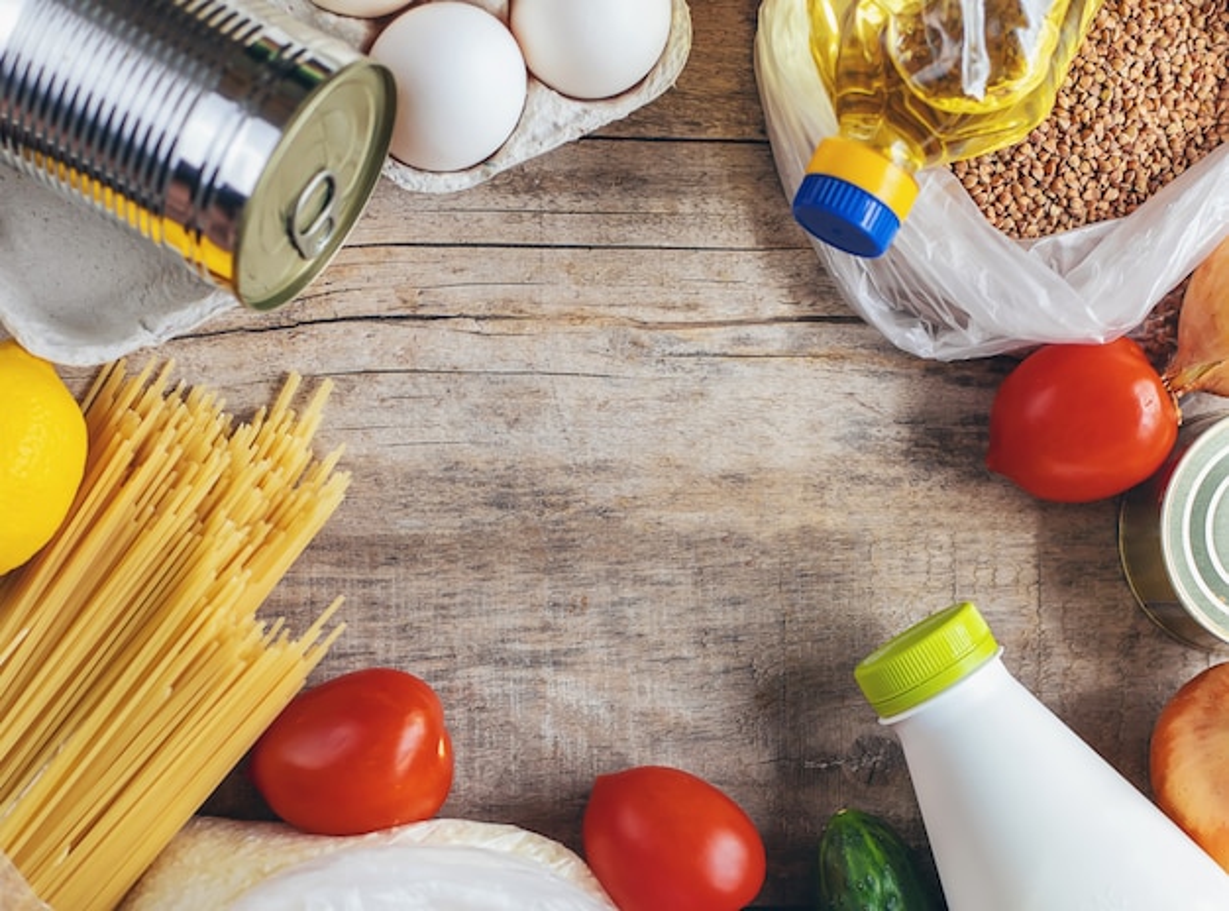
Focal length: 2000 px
Input: For a two-finger grasp, how wide is the small tomato at (356, 754) in millimetres?
Output: 46 millimetres.
Input: Camera distance of the can ring pull tab at (315, 214) in millimetres?
Output: 539 millimetres.
Input: Bigger object, the blue bottle cap at (845, 216) or the canned food lid at (315, 185)? answer pls
Output: The canned food lid.
Input: real length of the green bottle cap at (925, 660) in millimetres?
Output: 42 millimetres.
Input: In the actual world, the green bottle cap at (925, 660) is how far from the can ring pull tab at (315, 214) in millimetres?
Output: 221 millimetres.
